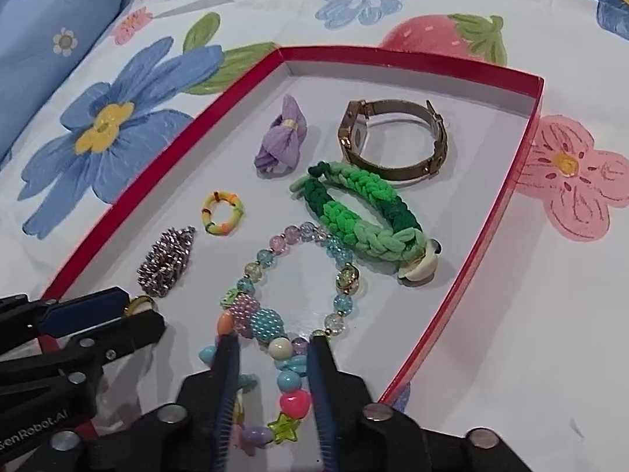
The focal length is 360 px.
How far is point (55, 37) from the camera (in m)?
0.439
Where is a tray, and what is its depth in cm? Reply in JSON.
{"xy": [488, 106], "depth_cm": 17.2}
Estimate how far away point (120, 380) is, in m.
0.182
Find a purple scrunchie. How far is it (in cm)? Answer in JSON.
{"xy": [282, 143], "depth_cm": 20.8}
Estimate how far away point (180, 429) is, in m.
0.074
